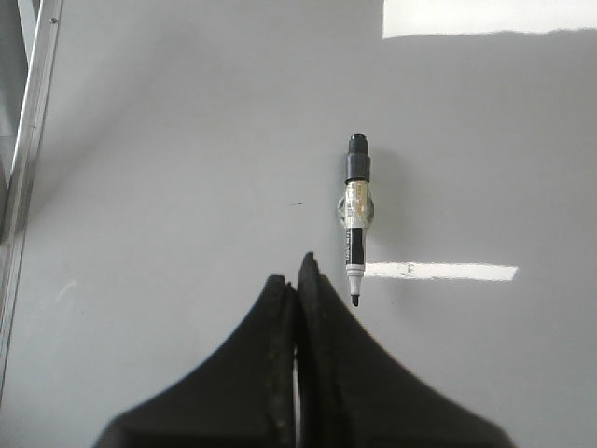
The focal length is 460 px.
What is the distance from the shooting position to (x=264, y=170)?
1.285 feet

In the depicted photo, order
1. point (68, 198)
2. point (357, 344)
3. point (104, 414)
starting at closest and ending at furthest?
point (357, 344) < point (104, 414) < point (68, 198)

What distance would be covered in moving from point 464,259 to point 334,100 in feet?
0.565

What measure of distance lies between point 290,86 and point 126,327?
0.802 ft

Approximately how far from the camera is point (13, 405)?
36.2 cm

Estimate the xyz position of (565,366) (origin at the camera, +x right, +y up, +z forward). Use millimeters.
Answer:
(203, -124, 351)

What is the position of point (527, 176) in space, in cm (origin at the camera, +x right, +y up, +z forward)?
(18.9, 2.2, 38.2)

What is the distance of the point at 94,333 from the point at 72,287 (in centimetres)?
4.3

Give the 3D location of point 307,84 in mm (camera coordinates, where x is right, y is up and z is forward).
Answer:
(7, 105, 406)

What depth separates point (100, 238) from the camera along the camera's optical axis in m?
0.384

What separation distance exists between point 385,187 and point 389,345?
0.419 feet

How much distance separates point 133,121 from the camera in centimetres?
40.3

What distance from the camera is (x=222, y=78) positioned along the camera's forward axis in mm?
409

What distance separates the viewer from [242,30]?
0.418 m

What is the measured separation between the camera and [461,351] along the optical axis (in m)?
0.356

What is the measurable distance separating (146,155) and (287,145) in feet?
0.401

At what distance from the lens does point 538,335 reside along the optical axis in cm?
35.6

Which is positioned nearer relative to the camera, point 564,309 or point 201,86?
point 564,309

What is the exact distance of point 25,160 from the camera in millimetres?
395

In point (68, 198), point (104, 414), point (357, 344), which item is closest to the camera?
point (357, 344)

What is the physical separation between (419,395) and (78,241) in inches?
14.76
